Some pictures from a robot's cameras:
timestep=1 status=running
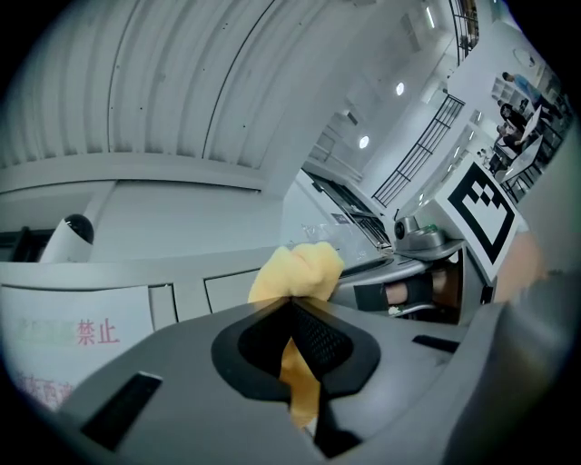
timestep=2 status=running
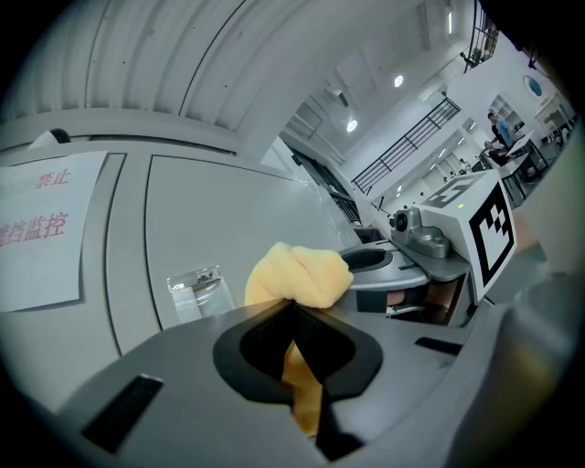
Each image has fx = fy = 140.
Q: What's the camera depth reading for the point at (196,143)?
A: Roughly 794 millimetres
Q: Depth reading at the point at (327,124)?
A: Roughly 3973 millimetres
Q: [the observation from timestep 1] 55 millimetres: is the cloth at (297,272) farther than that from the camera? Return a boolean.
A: True
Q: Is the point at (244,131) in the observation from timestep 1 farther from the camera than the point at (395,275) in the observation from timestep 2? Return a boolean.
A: True
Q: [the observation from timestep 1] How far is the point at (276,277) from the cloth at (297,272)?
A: Roughly 17 millimetres
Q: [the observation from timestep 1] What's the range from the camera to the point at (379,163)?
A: Roughly 4943 millimetres
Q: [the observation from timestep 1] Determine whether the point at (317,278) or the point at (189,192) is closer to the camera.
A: The point at (317,278)
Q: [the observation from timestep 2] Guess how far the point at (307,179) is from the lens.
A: Roughly 1858 millimetres
